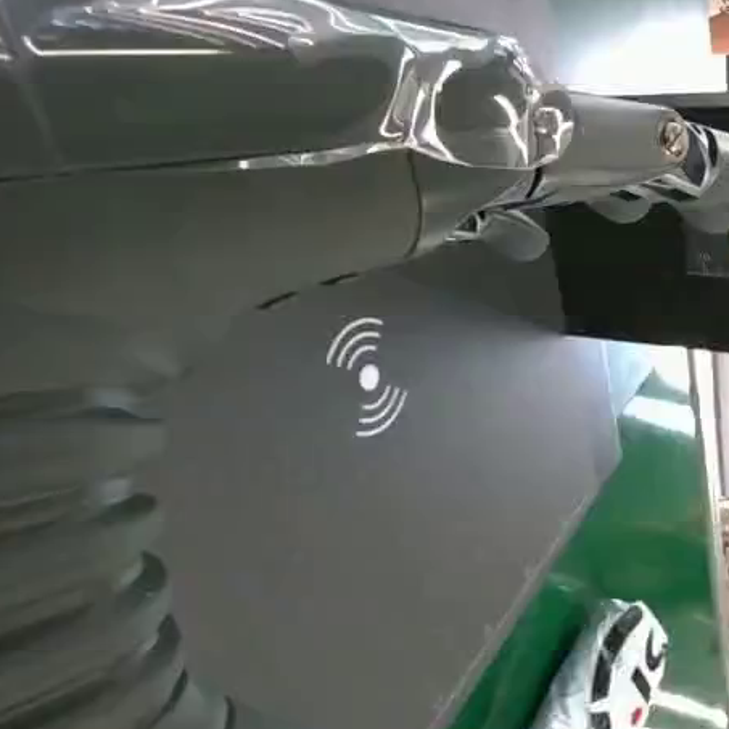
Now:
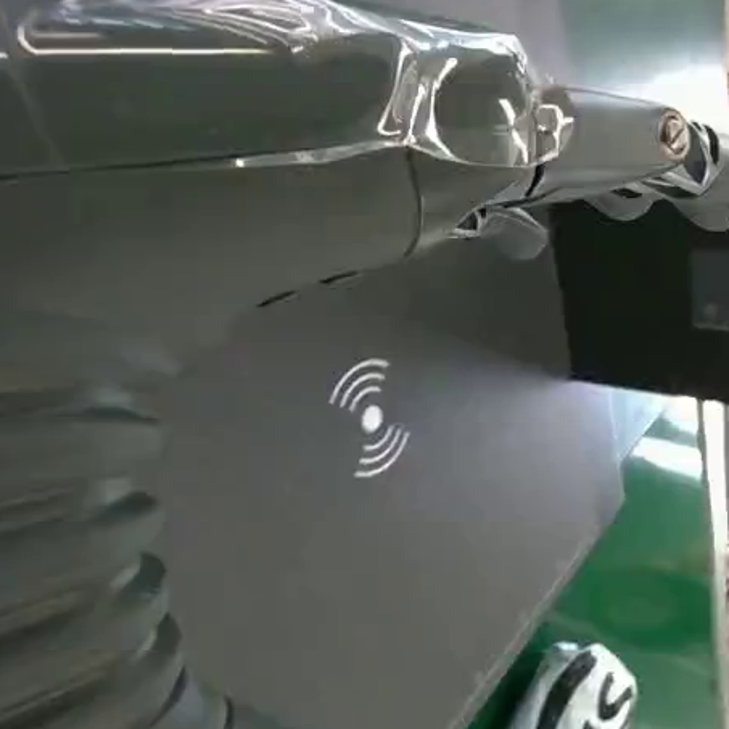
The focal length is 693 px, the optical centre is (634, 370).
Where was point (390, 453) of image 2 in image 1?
[389, 411]
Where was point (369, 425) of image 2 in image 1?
[366, 384]
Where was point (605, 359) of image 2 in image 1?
[598, 312]
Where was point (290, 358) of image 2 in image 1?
[281, 317]
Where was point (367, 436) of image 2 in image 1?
[365, 396]
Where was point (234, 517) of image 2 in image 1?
[235, 480]
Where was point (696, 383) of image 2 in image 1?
[688, 331]
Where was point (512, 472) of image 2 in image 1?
[510, 429]
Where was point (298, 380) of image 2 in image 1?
[291, 340]
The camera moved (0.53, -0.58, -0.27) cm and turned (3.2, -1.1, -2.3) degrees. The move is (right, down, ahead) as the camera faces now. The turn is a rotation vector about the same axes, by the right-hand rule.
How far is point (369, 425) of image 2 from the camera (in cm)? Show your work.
Same point in image 1: (366, 384)
Lens distortion: small
With the camera's turn undone = (366, 384) rotated by (-3.2, 1.1, 2.3) degrees = (379, 412)
Disparity in y = 412 − 425 = -13 px
Pixels from centre = 412 − 370 = 42 px
Depth = (focal length × move down − pixels from centre × move ahead) / disparity = (693 × (-0.58) − 42 × (-0.27)) / (-13) = (-401.94 − (-11.34)) / (-13) = -390.6 / (-13) = 30.0 cm
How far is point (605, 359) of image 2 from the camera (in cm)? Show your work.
Same point in image 1: (598, 312)
Lens distortion: small
With the camera's turn undone = (598, 312) rotated by (-3.2, 1.1, 2.3) degrees = (613, 350)
Disparity in y = 350 − 359 = -9 px, too small to triangulate
Estimated depth ≈ 44.2 cm
